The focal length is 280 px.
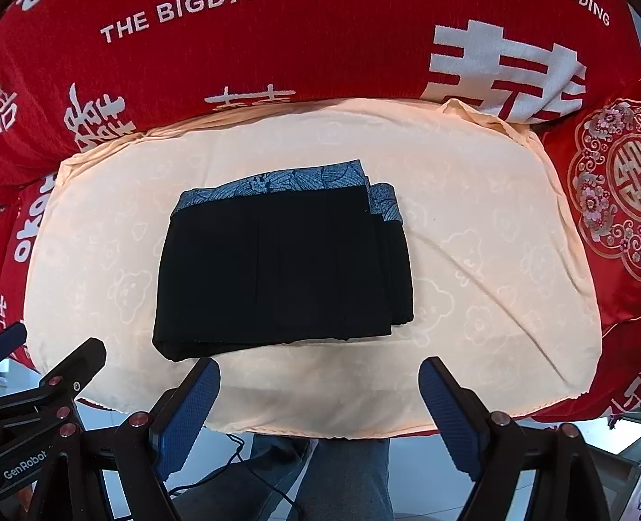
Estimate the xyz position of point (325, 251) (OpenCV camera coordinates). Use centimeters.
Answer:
(0.5, -0.9, 29.1)

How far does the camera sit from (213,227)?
12.55 inches

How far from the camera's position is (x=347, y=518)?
24.9 cm

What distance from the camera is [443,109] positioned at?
43.5 cm

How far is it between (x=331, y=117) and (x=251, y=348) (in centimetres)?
38.3

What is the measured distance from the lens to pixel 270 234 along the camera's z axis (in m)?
0.305

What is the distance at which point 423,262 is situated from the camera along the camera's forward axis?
1.143 ft

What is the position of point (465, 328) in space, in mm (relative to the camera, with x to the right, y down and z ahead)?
(190, 85, 325)

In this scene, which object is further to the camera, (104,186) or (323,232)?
(104,186)

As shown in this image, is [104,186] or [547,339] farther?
[104,186]

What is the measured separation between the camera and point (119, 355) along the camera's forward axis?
1.131 ft

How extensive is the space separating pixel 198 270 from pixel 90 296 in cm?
28.4

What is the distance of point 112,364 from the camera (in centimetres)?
34.3

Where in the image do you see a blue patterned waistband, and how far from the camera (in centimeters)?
[280,181], 32.1 centimeters

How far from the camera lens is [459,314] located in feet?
1.081

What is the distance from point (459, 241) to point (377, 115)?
0.821 feet

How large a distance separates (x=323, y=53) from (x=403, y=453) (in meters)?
1.093
